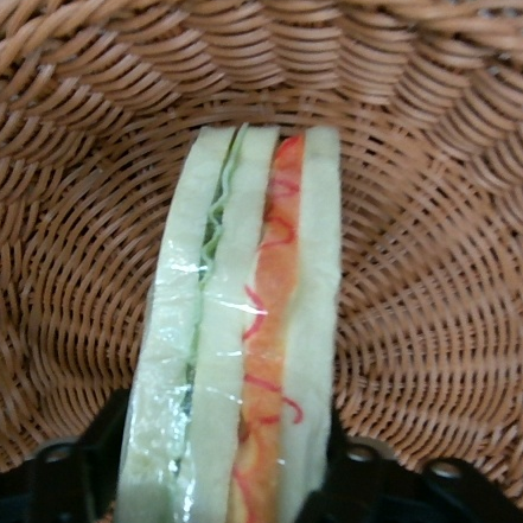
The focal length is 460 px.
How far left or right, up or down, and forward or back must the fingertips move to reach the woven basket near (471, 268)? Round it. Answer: Right 9 cm, up 5 cm, forward 2 cm.
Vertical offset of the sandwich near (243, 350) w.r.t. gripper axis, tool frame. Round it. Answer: Up 4 cm.
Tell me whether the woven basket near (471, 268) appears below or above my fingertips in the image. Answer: Above.
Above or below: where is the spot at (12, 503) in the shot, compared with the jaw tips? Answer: Below.
